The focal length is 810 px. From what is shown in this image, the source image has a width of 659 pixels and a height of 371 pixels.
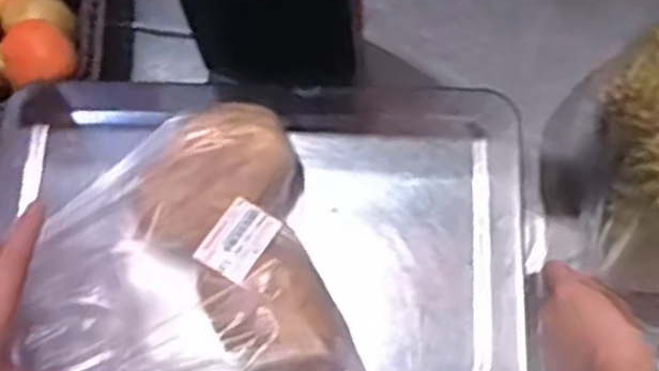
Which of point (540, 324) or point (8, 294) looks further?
point (540, 324)

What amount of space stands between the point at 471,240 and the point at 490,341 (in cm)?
7.3

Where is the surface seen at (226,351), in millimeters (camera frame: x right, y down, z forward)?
(-62, 100, 486)

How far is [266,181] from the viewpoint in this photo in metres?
0.535

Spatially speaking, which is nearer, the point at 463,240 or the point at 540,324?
the point at 463,240

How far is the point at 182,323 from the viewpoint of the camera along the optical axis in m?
0.498

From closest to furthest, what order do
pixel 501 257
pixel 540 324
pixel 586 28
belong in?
pixel 501 257
pixel 540 324
pixel 586 28

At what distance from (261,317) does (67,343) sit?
0.122 metres

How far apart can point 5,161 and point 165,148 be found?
0.151 meters

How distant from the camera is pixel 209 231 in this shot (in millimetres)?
507

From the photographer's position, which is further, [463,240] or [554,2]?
[554,2]

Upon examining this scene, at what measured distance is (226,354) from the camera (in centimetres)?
48.3

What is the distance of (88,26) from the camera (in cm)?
71.9

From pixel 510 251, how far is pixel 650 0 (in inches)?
13.37

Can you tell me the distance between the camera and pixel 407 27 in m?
0.773

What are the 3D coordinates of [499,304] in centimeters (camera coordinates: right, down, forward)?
(11.7, 8.1, 54.4)

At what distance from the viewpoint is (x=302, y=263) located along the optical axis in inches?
20.06

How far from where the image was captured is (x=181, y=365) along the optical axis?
47.9 centimetres

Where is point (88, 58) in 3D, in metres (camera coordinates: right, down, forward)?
(-0.198, -0.104, 0.704)

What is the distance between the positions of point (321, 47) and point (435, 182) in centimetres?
15.3

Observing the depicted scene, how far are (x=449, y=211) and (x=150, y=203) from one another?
203 millimetres

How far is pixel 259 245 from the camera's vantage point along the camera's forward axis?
0.504m

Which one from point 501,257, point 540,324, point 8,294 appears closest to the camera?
point 8,294
